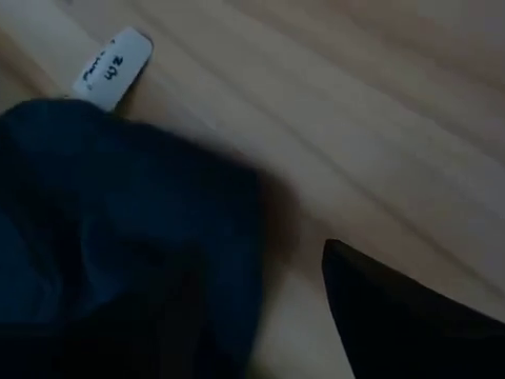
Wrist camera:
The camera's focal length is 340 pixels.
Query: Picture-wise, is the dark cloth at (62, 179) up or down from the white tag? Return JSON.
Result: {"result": "down"}
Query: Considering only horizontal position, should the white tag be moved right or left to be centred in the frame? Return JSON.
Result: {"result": "right"}
